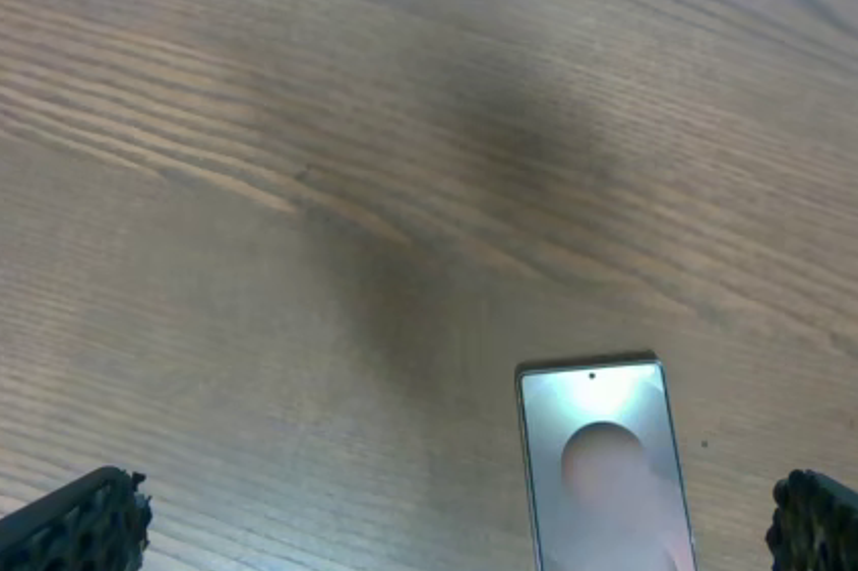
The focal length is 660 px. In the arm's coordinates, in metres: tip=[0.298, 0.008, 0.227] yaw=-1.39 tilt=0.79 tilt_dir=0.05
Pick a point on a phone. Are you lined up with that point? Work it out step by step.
Phone: at (606, 488)
Where the gripper would land if it went straight down: (395, 500)
Error right in the picture ≈ 0.102 m
Error up in the picture ≈ 0.007 m
Picture right, in the arm's axes = (cos(yaw), sin(yaw)) = (cos(-1.39), sin(-1.39)) = (0.180, -0.984)
Picture up, in the arm's axes = (-sin(yaw), cos(yaw)) = (0.984, 0.180)
Move = error right × picture right + error up × picture up = 0.102 × (0.180, -0.984) + 0.007 × (0.984, 0.180) = (0.025, -0.099) m
Target = tip + move = (0.298, 0.008) + (0.025, -0.099) = (0.323, -0.091) m
Length of the move = √(0.025² + (-0.099)²) = 0.102 m
Lined up (within 0.02 m)? 0.102 ≥ 0.02, so no
